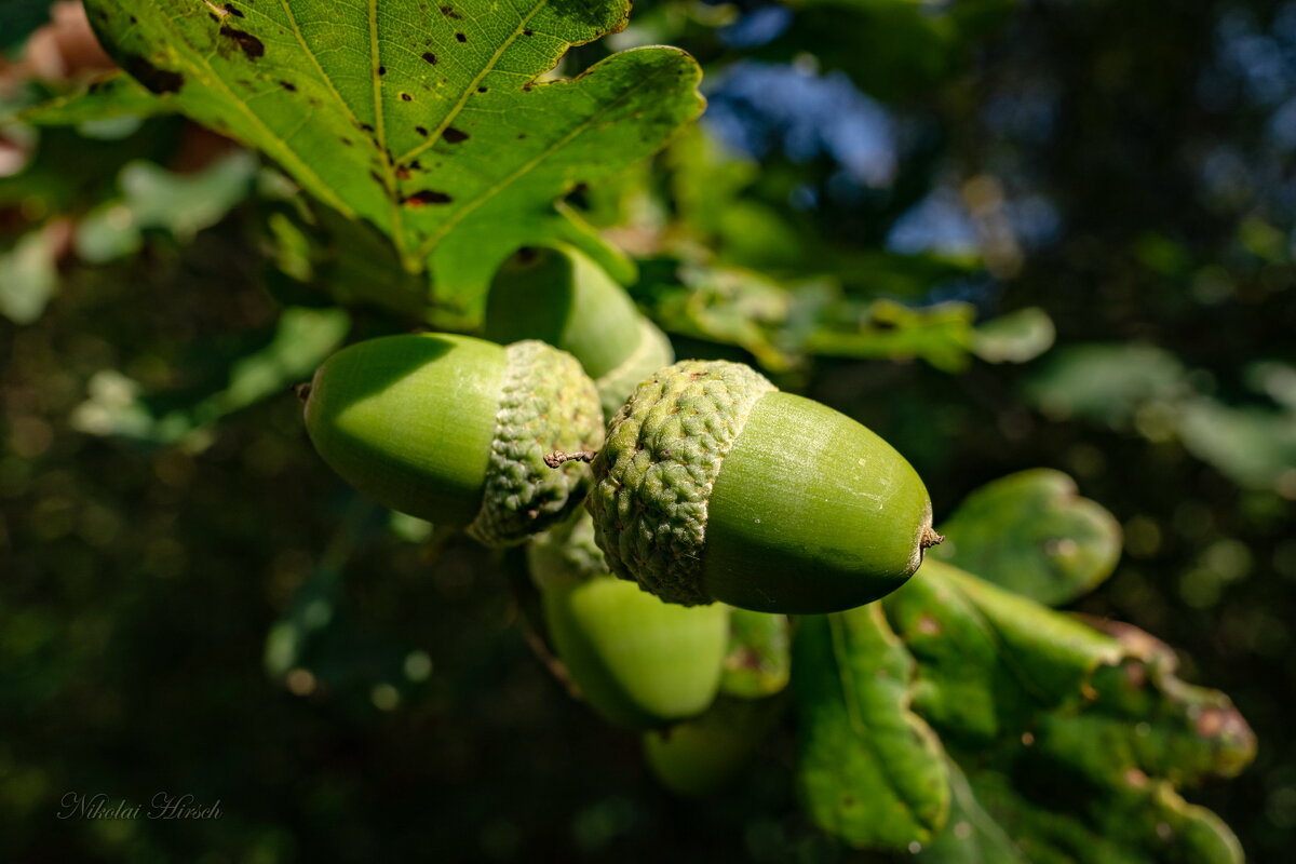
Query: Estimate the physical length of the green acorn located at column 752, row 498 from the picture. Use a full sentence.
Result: Physically, the green acorn located at column 752, row 498 is about 0.028m in length.
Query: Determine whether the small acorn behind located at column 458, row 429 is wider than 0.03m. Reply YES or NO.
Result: NO.
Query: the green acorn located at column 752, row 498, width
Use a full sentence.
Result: Width-wise, the green acorn located at column 752, row 498 comes in at 0.017m.
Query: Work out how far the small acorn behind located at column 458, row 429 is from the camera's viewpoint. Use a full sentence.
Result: The scene depth at the small acorn behind located at column 458, row 429 is 0.092m.
